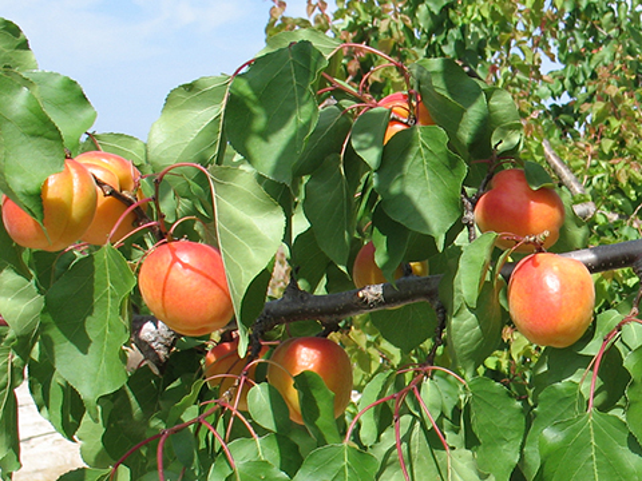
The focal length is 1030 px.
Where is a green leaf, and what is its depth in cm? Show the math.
Location: (90, 324)
Edges: (87, 406), (98, 250)
Apparent span = √((98 - 87)² + (406 - 250)²) = 156 px
Physical span ≈ 7.6 cm
Distance from the camera = focal length · physical span / apparent span = 1030 · 7.6 / 156 = 50.2 cm
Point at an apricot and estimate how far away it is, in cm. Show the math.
Location: (551, 299)
Edges: (538, 253), (565, 346)
Apparent span = √((565 - 538)² + (346 - 253)²) = 97 px
Physical span ≈ 5.1 cm
Distance from the camera = focal length · physical span / apparent span = 1030 · 5.1 / 97 = 54.2 cm
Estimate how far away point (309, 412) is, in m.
0.547
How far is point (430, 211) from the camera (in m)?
0.526
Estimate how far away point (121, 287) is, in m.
0.505
